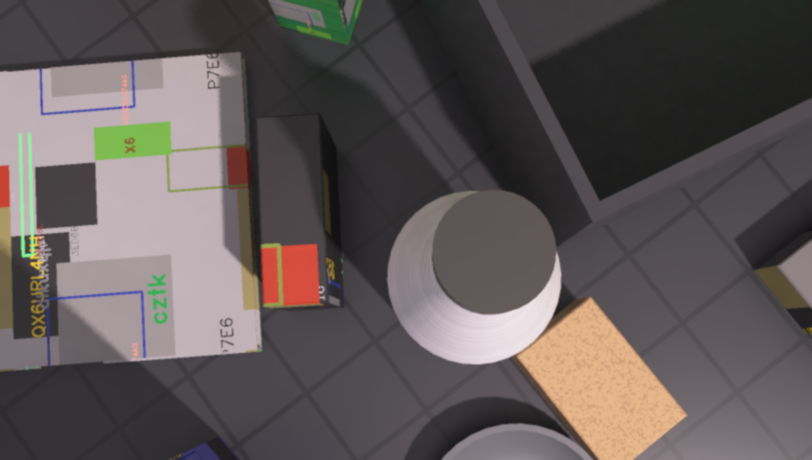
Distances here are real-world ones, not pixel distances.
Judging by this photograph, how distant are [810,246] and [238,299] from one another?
0.272 metres

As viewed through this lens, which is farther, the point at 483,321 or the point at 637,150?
the point at 637,150

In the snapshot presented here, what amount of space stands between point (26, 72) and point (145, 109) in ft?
0.212

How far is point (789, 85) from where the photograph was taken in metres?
0.450

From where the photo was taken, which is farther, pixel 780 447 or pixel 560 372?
pixel 780 447

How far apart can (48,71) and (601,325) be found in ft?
0.986

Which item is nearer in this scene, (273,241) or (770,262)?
(273,241)

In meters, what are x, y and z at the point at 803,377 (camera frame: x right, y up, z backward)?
(0.195, -0.072, -0.435)

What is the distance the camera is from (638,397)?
39.4 centimetres

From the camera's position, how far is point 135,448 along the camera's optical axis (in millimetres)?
439

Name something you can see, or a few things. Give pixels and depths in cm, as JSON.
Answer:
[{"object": "box", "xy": [299, 214], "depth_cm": 37.8}]

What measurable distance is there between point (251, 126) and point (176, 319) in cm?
10.5

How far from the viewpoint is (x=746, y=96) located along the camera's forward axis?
0.449 meters

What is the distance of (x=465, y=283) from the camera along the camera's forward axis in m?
0.214

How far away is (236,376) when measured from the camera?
44.2cm

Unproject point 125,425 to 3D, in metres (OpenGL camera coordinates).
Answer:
(-0.139, -0.097, -0.440)

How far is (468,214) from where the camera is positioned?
216 mm

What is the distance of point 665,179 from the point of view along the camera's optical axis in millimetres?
328
